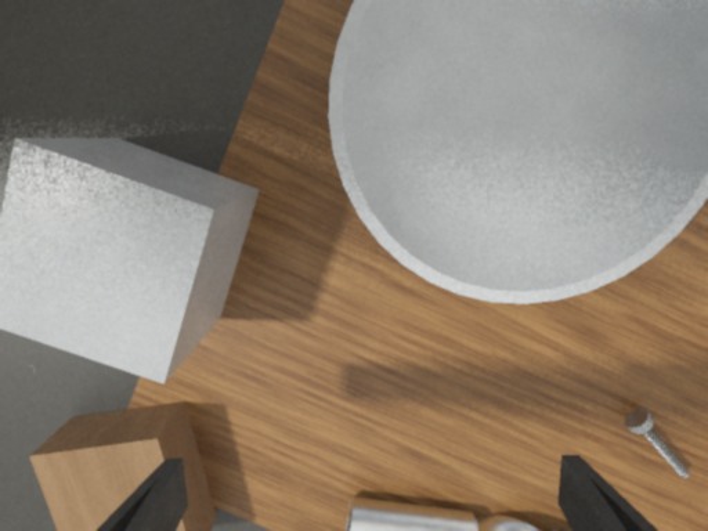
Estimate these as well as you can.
From the look of it, the block at (116, 250) is 0.100 m from the camera.
The bolt at (643, 425) appears at a camera distance of 0.141 m.
The depth at the bowl at (523, 137) is 0.126 m.
